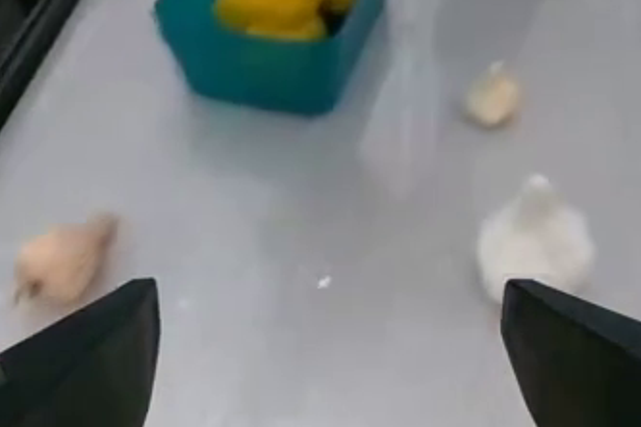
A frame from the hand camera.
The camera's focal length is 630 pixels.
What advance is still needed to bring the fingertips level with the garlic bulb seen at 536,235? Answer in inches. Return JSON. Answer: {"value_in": 6.8}
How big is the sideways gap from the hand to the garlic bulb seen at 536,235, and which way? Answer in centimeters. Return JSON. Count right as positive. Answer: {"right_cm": 11.1}
